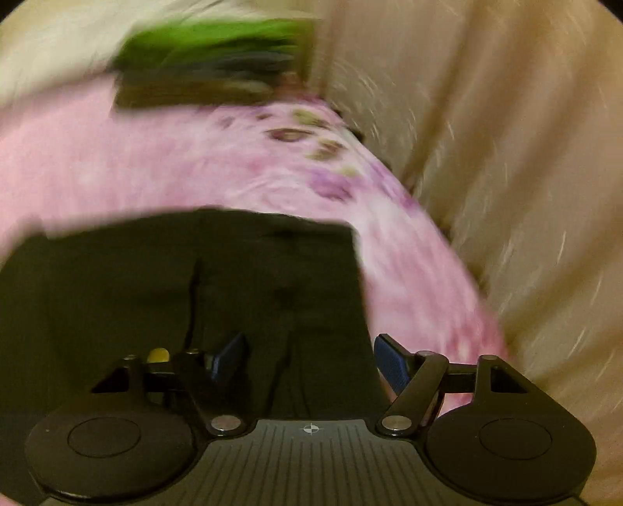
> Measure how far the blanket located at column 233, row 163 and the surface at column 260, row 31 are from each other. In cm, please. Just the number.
27.5
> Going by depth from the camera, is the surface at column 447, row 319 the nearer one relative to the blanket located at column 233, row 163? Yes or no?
Yes.
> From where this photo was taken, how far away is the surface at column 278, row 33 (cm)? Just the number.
35.2
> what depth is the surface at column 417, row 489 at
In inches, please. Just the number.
1.5
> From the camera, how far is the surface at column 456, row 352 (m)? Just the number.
0.203
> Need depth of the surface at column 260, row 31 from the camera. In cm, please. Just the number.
35.4
